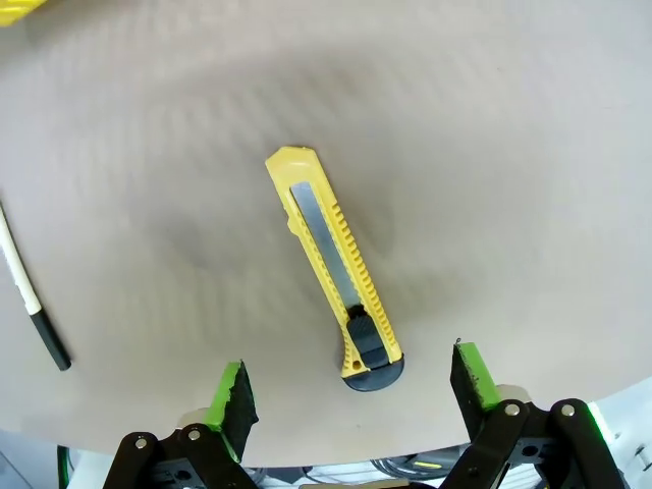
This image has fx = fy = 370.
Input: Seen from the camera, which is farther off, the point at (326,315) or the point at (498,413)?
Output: the point at (326,315)
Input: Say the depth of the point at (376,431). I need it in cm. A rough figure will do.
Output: 24 cm
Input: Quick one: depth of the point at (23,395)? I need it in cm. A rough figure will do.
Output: 25 cm
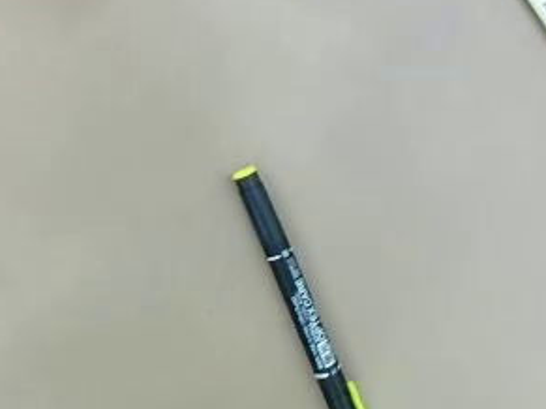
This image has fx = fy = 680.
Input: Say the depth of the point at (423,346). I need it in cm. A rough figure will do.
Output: 27 cm
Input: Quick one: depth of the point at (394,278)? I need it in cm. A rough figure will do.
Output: 27 cm
